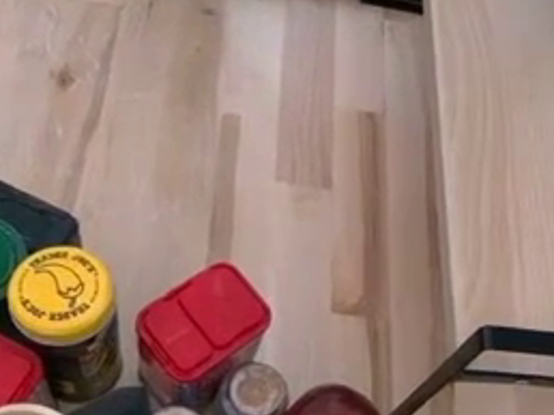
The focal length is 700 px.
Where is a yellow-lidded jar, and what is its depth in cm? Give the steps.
Pixel: (61, 293)
Edges: (17, 328), (116, 319)
Span in pixels = √((116 − 17)² + (328 − 319)²) = 99 px
True span ≈ 4.5 cm
Distance from the camera = focal length × true span ÷ span in pixels = 700 × 4.5 ÷ 99 = 31.8 cm
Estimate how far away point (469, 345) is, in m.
0.30
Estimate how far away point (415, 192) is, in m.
0.54
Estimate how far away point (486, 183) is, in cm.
37.1
